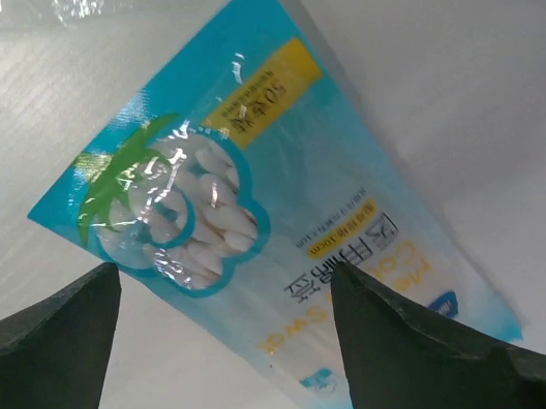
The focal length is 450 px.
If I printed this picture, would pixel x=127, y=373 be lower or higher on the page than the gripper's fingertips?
lower
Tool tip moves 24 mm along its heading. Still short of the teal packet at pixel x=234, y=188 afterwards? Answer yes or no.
no
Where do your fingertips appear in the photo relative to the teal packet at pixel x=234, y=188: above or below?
below
